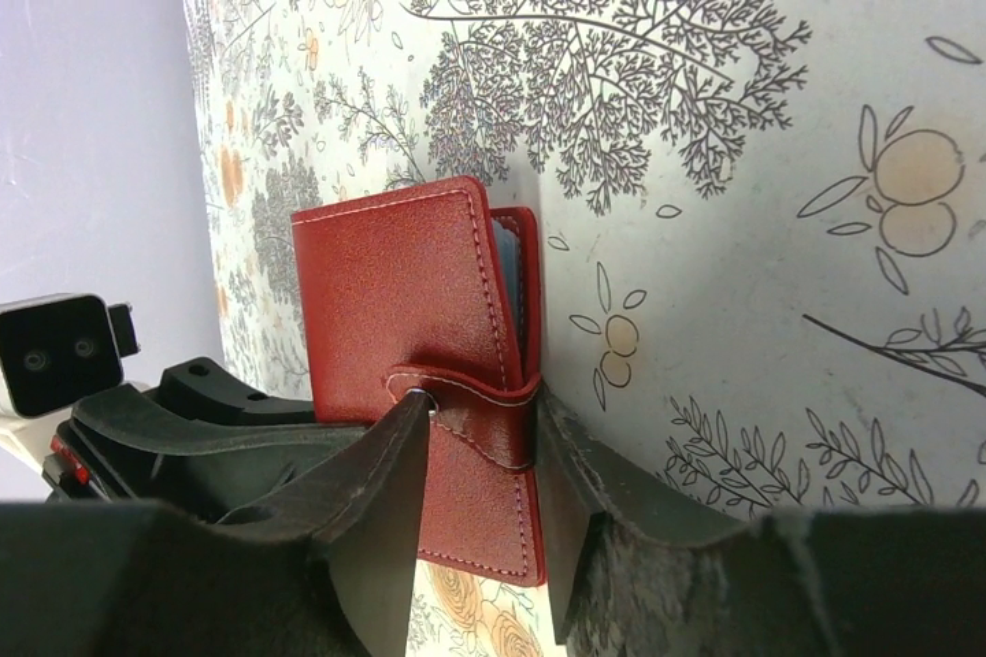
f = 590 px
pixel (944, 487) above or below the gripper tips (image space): below
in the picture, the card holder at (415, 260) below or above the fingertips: above
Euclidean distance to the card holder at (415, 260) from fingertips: 4.0 cm
